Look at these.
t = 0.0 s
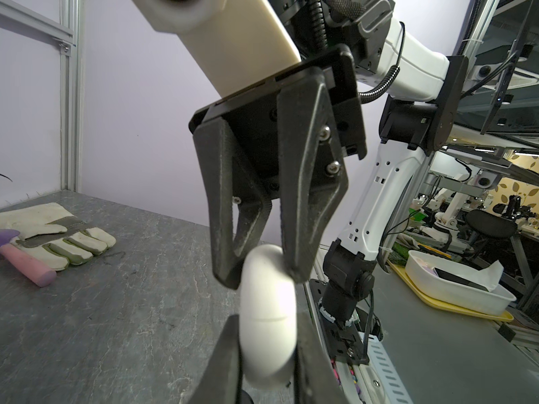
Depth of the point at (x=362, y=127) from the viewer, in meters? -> 0.122
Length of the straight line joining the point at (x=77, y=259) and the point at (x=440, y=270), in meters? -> 0.881
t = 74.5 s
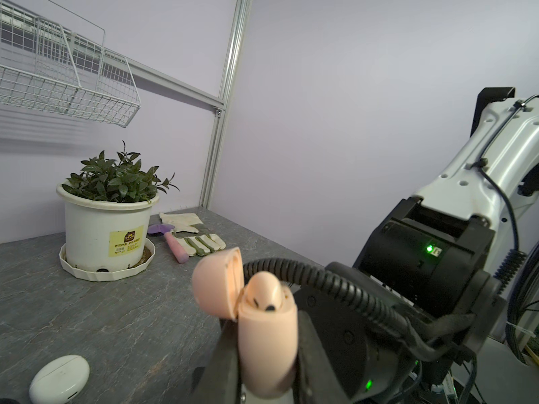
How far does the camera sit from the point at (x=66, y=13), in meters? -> 0.425
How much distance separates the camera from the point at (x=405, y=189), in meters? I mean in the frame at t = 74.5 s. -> 0.669
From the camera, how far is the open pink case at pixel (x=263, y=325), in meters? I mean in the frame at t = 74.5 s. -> 0.070
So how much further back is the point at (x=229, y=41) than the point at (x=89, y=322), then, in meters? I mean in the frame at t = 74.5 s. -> 0.508
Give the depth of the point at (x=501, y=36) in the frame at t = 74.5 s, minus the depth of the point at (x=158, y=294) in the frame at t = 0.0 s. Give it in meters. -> 0.170
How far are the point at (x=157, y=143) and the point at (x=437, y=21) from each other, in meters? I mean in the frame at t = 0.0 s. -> 0.836
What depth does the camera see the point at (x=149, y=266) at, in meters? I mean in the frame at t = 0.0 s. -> 0.450
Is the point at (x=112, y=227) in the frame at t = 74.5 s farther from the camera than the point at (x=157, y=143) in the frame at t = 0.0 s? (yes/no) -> No.
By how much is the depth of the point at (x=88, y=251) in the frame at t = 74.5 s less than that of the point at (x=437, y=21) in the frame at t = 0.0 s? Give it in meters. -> 0.217
